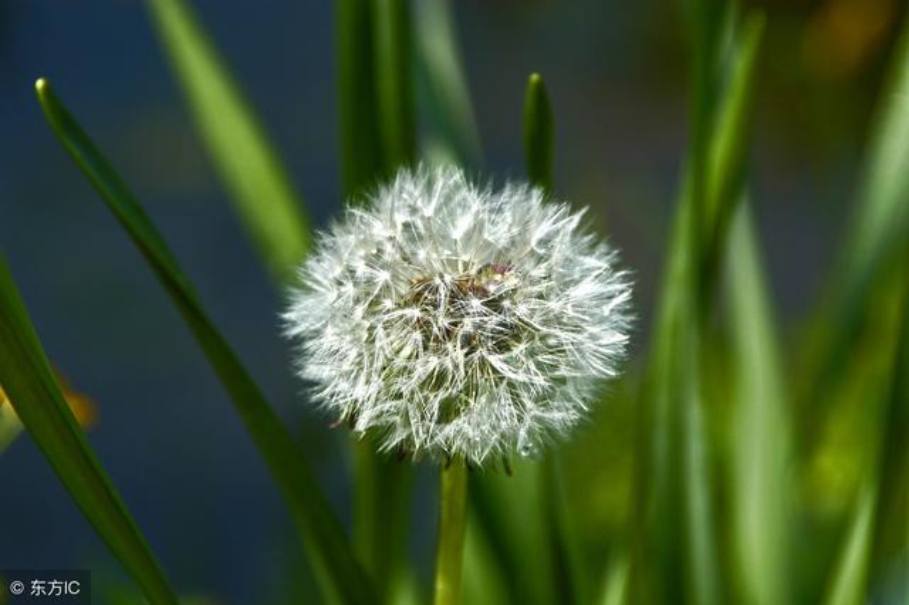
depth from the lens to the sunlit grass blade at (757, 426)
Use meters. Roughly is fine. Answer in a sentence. Seen from the camera, the sunlit grass blade at (757, 426) lies at a depth of 0.36m.
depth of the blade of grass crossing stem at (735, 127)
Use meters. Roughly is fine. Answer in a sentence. Seen from the camera, the blade of grass crossing stem at (735, 127) lies at a depth of 0.31m.
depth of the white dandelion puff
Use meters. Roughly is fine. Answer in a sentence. Seen from the camera, the white dandelion puff lies at a depth of 0.24m.
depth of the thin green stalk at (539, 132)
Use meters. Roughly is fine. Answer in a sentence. Seen from the camera, the thin green stalk at (539, 132) lies at a depth of 0.27m.
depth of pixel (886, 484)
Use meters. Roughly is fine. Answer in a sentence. Seen from the camera, pixel (886, 484) lies at a depth of 0.28m.
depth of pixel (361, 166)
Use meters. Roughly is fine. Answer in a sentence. Seen from the camera, pixel (361, 166) lies at a depth of 0.30m.
